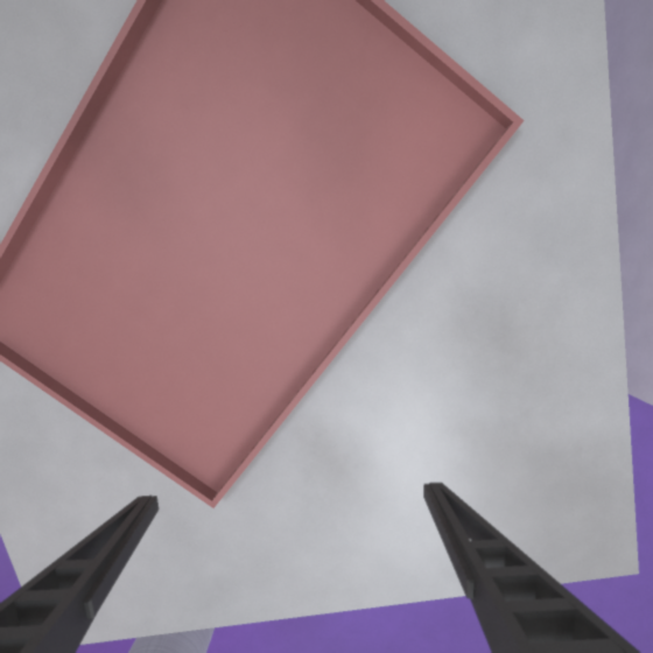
Q1. How much distance separates the camera from the tray located at (233, 217)? I need it in cm. No need to be exact. Just the number.
A1. 20

Q2. Report the depth value at point (26, 411). I need it in cm. No need to be exact. Just the number.
A2. 23

Q3. From this vantage point, how far off is point (595, 488)? I need it in cm. No need to be exact. Just the number.
A3. 23

